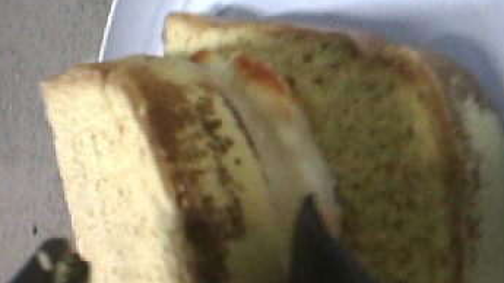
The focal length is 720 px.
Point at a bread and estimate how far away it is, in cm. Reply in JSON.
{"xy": [406, 130], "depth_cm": 14.6}
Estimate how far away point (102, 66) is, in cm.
15.5
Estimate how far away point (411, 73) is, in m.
0.149
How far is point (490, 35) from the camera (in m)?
0.156
